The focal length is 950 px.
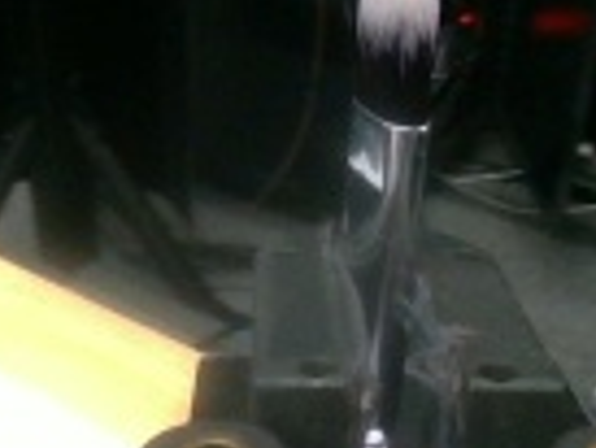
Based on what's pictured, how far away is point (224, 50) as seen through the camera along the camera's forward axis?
4.720 ft

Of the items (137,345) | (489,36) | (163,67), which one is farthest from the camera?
(489,36)

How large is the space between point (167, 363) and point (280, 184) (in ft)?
3.587

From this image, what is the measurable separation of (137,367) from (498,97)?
1683 millimetres

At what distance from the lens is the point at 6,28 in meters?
1.517

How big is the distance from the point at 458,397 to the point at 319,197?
157.1 centimetres

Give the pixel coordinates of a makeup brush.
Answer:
(393, 119)

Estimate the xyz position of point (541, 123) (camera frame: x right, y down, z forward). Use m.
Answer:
(0.475, -0.194, 1.879)

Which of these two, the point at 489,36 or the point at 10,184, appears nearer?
the point at 10,184

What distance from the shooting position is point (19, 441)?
0.433m

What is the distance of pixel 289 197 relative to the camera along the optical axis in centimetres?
162.6

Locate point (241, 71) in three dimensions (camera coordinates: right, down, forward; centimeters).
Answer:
(-8.9, -23.3, 146.8)

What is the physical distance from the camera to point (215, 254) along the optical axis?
65.01 inches

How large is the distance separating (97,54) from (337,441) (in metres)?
1.506

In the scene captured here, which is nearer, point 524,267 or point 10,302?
point 10,302

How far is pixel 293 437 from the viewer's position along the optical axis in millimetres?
78

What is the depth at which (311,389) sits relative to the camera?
0.255ft

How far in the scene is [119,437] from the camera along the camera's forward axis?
46.8 centimetres
